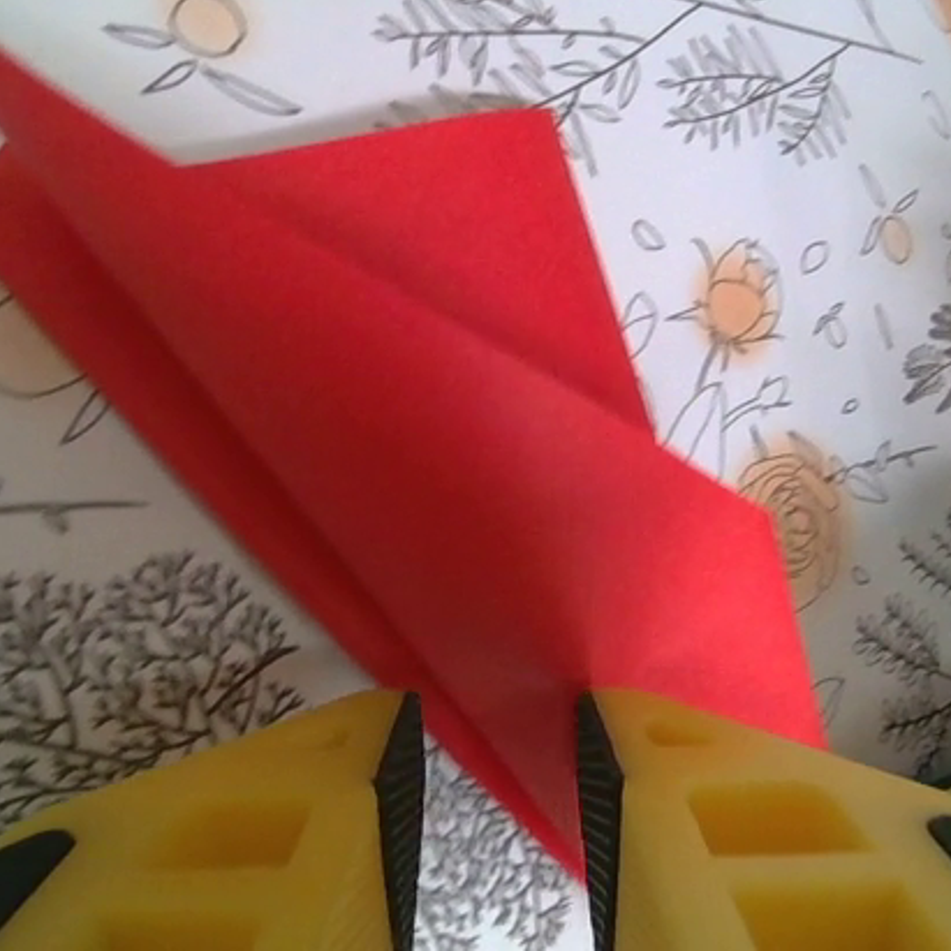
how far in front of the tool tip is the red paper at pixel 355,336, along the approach 1.0 cm
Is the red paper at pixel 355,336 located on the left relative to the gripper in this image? yes
